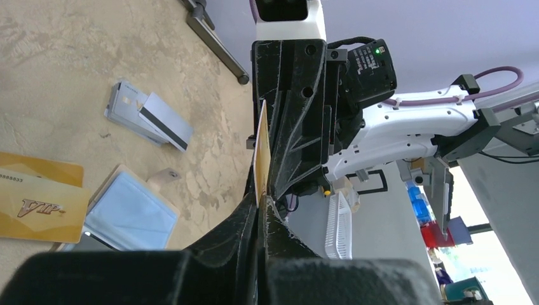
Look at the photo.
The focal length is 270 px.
Question: Would the hand remain short of the orange-yellow card seen at column 44, row 204 following a 3.2 centimetres forward move along its axis? Write 1 for yes and 0 for no.
Answer: 1

Question: Horizontally speaking, is the orange-yellow card seen at column 44, row 204 right of the tool tip? Write 1 for yes and 0 for no.
Answer: 0

